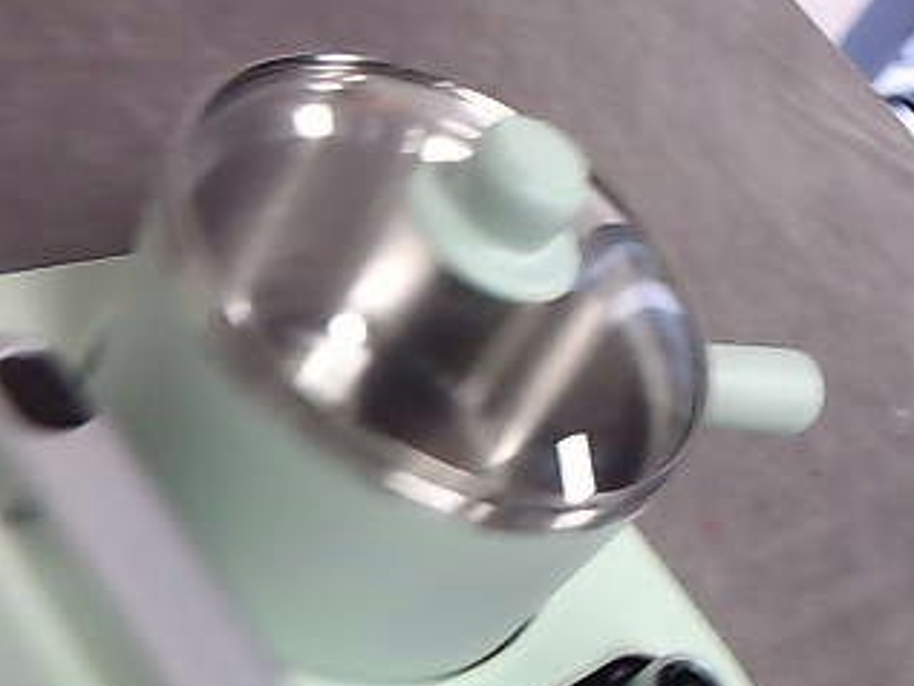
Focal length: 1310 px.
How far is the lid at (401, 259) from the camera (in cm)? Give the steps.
Physical size ≈ 15.8 cm
Edges: (241, 73), (625, 518)
Apparent size = √((625 − 241)² + (518 − 73)²) = 588 px
Depth = focal length × physical size ÷ apparent size = 1310 × 15.8 ÷ 588 = 35.2 cm
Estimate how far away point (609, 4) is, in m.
0.827
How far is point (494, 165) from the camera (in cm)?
34.0
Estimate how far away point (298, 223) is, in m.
0.348
